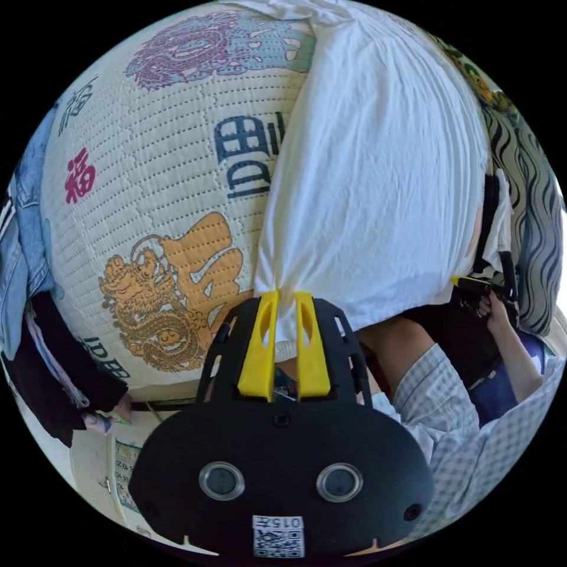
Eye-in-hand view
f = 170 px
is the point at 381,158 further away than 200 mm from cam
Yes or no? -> no
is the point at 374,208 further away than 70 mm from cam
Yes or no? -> yes
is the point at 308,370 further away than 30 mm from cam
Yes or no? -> yes
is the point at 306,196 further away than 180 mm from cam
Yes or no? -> no
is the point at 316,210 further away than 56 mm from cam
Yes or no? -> yes
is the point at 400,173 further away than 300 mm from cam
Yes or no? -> no
